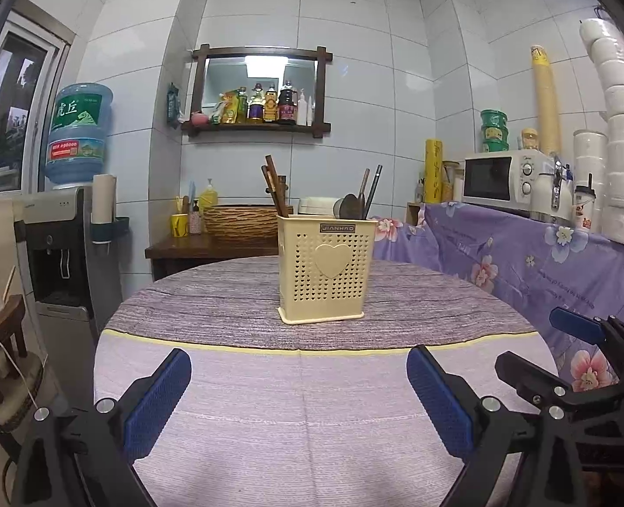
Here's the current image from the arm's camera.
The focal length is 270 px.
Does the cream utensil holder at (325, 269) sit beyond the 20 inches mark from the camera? no
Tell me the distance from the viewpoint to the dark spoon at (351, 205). That's 16.5 inches.
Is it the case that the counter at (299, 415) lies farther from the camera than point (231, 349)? no
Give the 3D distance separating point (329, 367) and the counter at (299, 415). I'd say 3.3 inches.
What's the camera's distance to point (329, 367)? Roughly 11.2 inches from the viewpoint.
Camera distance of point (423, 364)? About 3.7 inches from the camera.
